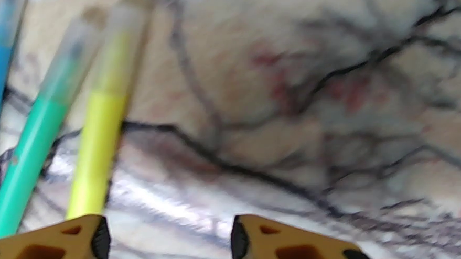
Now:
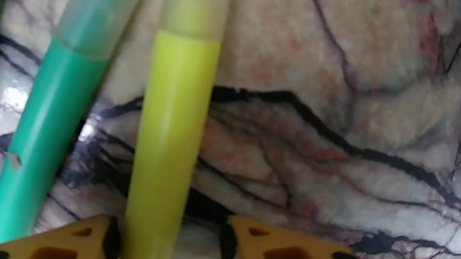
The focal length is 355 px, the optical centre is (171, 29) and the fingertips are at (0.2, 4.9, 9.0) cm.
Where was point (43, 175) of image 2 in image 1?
[31, 177]
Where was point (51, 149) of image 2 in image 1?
[36, 160]
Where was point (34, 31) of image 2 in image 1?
[27, 87]
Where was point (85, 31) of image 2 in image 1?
[56, 89]
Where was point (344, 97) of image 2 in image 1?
[211, 129]
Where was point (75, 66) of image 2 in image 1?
[51, 109]
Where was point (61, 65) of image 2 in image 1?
[41, 107]
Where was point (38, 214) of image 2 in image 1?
[27, 203]
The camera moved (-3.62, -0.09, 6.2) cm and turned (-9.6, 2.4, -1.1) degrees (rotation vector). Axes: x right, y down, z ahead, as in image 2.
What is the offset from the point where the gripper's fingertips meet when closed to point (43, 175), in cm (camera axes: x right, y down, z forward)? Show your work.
Match in image 1: (31, 177)
Lens distortion: too large to triangulate
Depth by eye ≈ 8.7 cm
Right of the camera ≈ -3.6 cm
Down from the camera ≈ 4.0 cm
Offset = (right, down, depth) - fingertips = (-3.6, 4.0, 8.7) - (0.2, 4.9, 9.0) = (-3.8, -0.9, -0.3) cm
Is that point where the fingertips would close? maybe
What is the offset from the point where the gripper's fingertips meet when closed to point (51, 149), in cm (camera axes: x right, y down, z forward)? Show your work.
Match in image 1: (36, 160)
Lens distortion: too large to triangulate
Depth by eye ≈ 8.5 cm
Right of the camera ≈ -3.2 cm
Down from the camera ≈ 3.1 cm
Offset = (right, down, depth) - fingertips = (-3.2, 3.1, 8.5) - (0.2, 4.9, 9.0) = (-3.4, -1.8, -0.5) cm
Is that point where the fingertips would close? maybe
